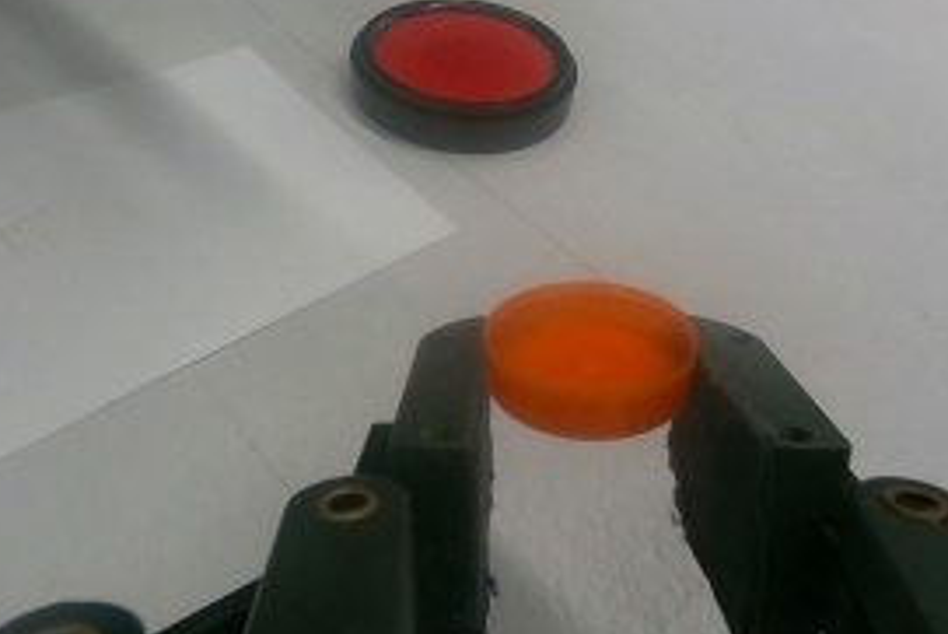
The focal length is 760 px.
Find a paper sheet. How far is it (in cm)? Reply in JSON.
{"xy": [29, 253], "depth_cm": 17.4}
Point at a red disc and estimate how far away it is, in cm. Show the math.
Pixel: (460, 54)
Edges: (376, 57), (554, 57)
Span in the image = 554 − 376 = 178 px
True span ≈ 5.4 cm
Distance from the camera = focal length × true span / span in the image = 760 × 5.4 / 178 = 23.1 cm
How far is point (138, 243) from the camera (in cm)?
18.0
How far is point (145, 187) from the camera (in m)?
0.193
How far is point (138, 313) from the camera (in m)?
0.166
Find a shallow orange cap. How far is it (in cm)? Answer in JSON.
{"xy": [592, 345], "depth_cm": 8.6}
